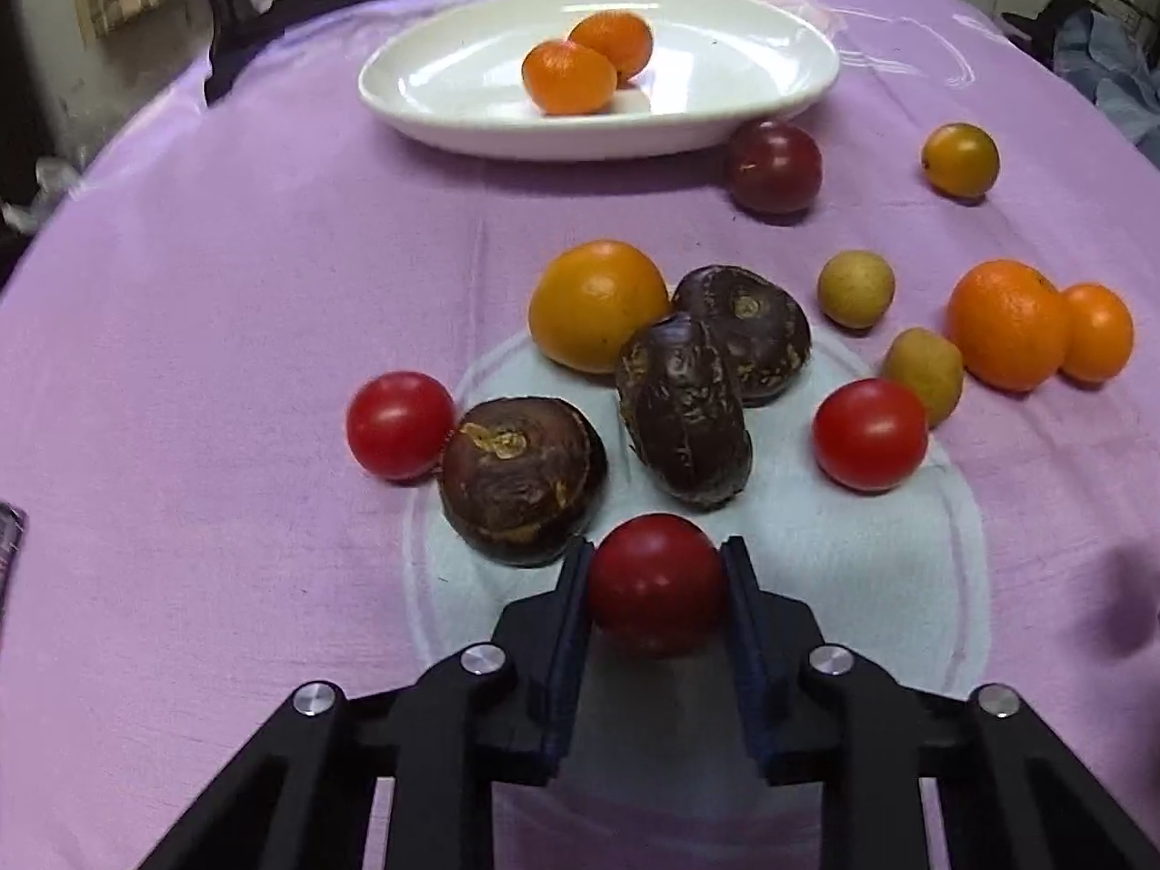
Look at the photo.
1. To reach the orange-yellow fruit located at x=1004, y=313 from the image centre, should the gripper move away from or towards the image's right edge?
Towards.
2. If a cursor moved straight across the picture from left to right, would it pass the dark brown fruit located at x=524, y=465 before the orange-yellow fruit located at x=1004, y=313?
Yes.
